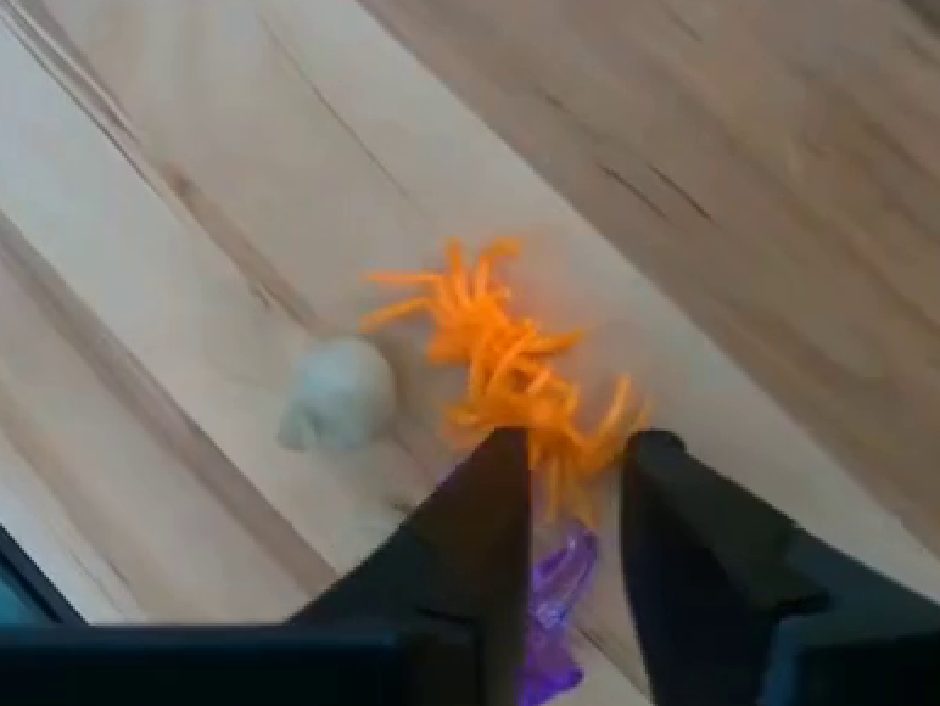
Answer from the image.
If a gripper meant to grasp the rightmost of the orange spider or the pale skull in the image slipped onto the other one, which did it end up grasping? the pale skull
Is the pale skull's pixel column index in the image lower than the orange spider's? yes
